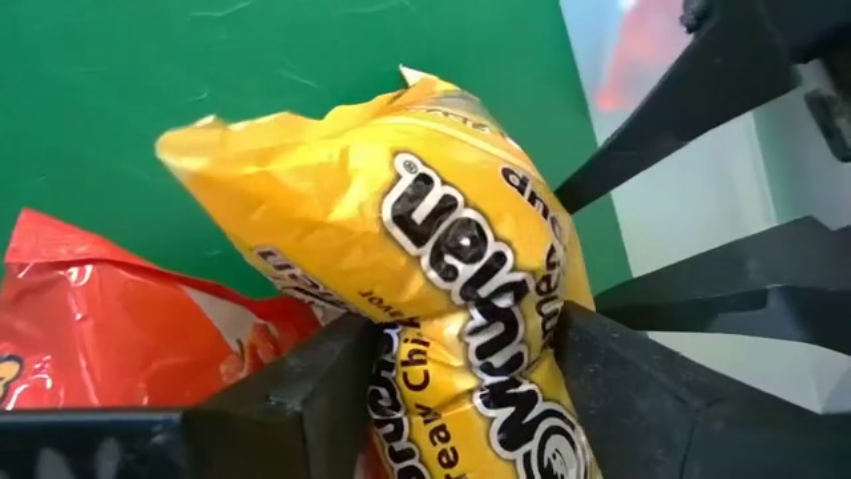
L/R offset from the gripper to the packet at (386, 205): left by 0.7 inches
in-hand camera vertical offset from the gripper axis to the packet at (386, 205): up by 1.4 inches
